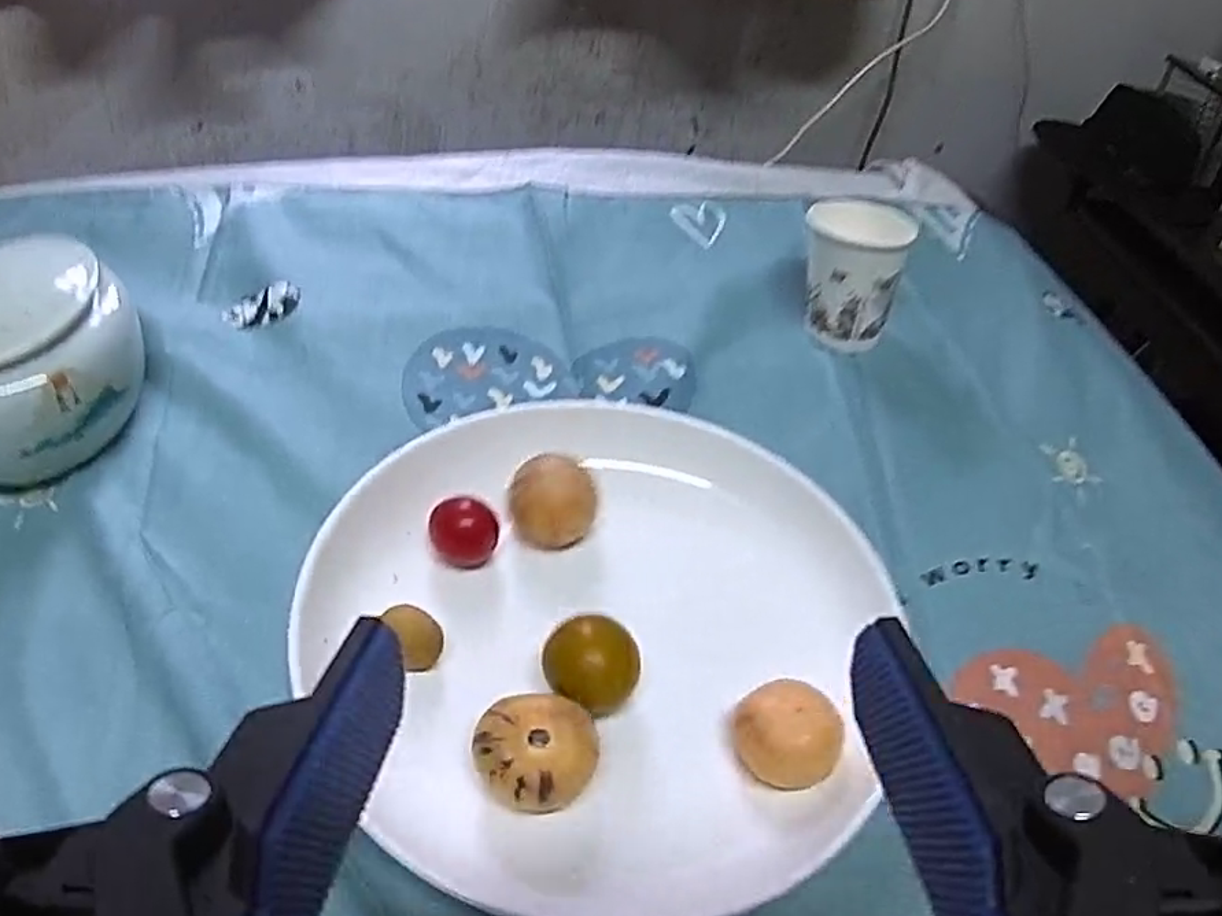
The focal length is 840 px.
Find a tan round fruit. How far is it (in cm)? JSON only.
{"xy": [550, 502], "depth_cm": 37.1}
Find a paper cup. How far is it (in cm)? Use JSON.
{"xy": [859, 276], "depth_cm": 50.1}
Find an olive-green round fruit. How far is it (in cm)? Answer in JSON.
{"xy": [591, 663], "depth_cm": 30.6}
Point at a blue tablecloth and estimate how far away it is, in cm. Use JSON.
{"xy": [146, 584], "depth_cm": 32.3}
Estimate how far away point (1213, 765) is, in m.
0.33
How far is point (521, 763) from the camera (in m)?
0.27
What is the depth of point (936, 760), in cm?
8.4
